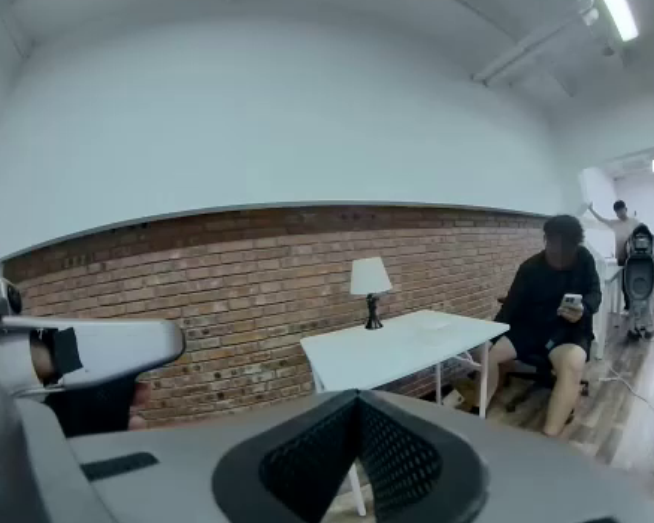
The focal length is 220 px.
Guess how far the spot at pixel (214, 148) is from the lens.

103.8 cm.

Tell me whether the table at (396, 344) is closer to the camera than the spot at pixel (424, 265). (yes/no)

Yes.

The spot at pixel (394, 79) — depth?

133.9 cm.

Answer this for the image: the spot at pixel (414, 327) closer to the camera than the spot at pixel (466, 344)? (yes/no)

No.

